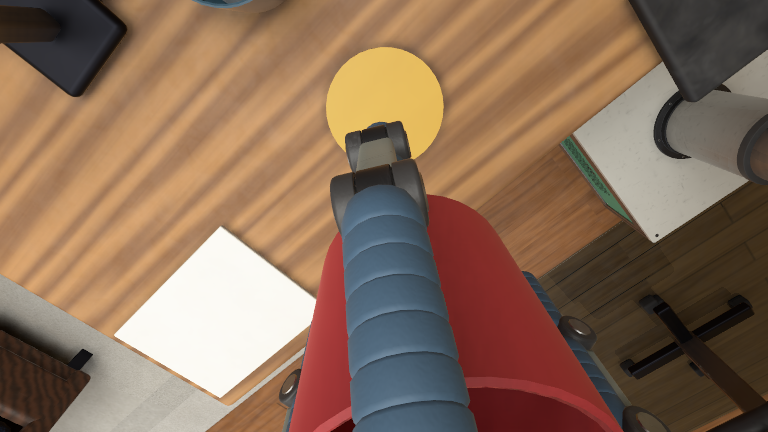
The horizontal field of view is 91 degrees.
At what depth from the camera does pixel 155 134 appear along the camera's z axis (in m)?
0.512

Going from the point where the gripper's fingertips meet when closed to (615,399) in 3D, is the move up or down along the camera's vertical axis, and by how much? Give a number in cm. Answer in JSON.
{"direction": "down", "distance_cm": 3.6}

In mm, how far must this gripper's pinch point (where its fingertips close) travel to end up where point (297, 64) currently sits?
392

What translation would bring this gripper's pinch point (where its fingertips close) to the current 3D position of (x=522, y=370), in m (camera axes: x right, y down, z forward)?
(0.017, 0.010, -0.093)

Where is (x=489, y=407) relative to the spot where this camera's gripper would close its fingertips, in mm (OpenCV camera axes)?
(31, 57, -16)

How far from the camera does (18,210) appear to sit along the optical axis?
0.552 metres

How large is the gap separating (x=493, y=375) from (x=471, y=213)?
93mm

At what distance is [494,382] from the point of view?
0.078m

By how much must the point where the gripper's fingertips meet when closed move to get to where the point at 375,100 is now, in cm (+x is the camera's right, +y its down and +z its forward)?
(-2.3, -17.2, 32.0)

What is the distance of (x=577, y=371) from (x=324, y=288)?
0.086 metres

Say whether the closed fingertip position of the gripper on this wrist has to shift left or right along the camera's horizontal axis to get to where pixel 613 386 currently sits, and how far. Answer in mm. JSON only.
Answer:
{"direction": "right", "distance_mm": 67}

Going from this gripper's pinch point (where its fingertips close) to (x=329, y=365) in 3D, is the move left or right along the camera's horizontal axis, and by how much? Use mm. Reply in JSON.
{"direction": "left", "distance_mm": 26}

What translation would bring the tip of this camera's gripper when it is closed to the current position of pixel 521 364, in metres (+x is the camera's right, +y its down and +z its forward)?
(0.018, 0.010, -0.091)

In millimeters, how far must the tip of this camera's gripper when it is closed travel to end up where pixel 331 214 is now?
408

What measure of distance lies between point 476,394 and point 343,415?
106mm

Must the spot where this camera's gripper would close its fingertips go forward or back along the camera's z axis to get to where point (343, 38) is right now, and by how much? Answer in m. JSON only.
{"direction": "forward", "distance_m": 0.295}

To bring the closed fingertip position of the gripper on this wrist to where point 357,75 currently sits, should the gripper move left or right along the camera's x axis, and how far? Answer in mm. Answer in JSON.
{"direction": "left", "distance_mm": 46}

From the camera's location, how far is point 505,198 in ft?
4.608

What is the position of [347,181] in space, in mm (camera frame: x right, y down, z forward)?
(-7, -7, 75)

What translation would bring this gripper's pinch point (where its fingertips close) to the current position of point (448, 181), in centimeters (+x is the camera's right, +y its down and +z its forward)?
(8.1, -7.3, 38.1)
